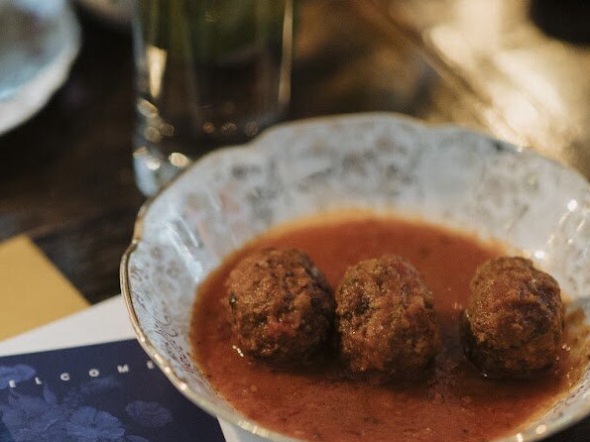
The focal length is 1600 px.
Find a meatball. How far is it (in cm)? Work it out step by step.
Location: (387, 318)
Edge pixels: (372, 259), (401, 379)
Span in the image = √((401 − 372)² + (379 − 259)²) = 123 px
True span ≈ 4.9 cm
Depth = focal length × true span / span in the image = 1600 × 4.9 / 123 = 63.7 cm
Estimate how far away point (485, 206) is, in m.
0.74
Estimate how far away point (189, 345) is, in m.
0.67
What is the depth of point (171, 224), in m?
0.70
